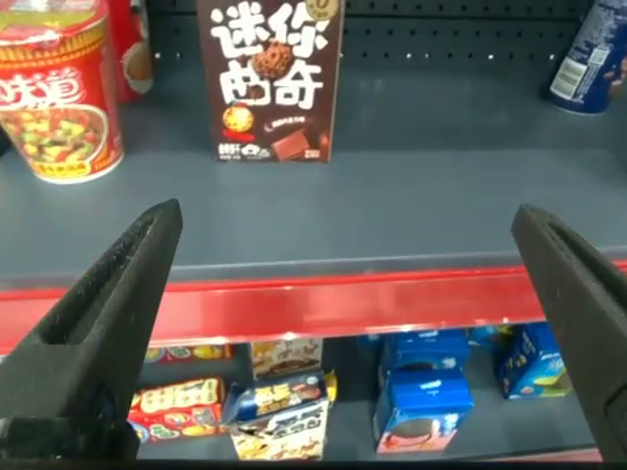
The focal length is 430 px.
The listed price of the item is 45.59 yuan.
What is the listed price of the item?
45.59 yuan

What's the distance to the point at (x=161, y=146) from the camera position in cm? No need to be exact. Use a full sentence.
The estimated depth of the point at (x=161, y=146) from the camera is 33 cm.

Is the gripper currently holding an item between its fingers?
No, it is not.

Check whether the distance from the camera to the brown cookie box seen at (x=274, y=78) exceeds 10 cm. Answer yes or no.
yes

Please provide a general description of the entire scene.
Two dark gripper fingers extend toward dark grey shelves with a red front edge. The upper shelf holds a few spaced-out items in red, brown and blue packaging. The lower shelf holds several small packages in red, blue and mixed colours.

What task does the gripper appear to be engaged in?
The gripper appears to be approaching store shelves to pick up or place a packaged product.

